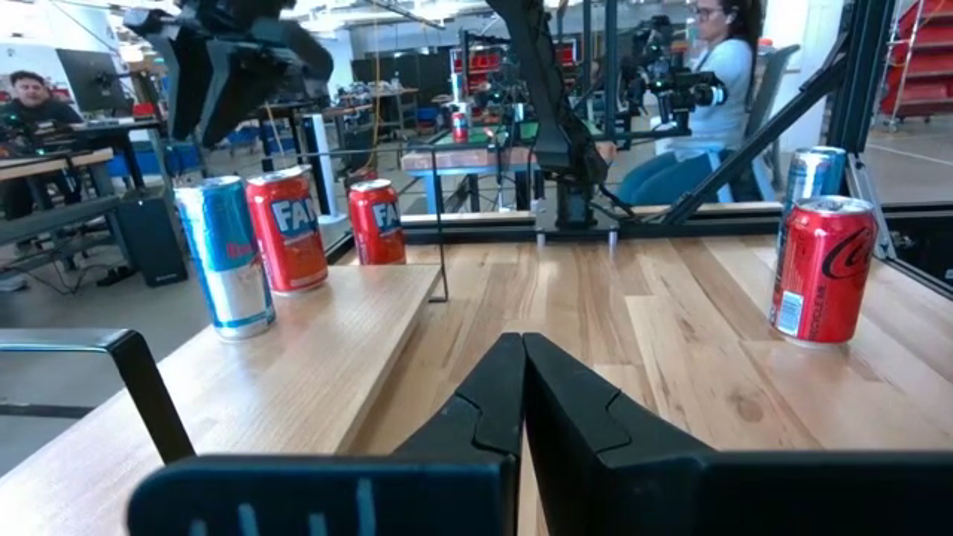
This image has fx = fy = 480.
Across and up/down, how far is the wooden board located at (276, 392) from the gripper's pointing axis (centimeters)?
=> left: 15.7 / down: 14.3
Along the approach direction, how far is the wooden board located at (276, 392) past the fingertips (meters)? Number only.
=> 0.197
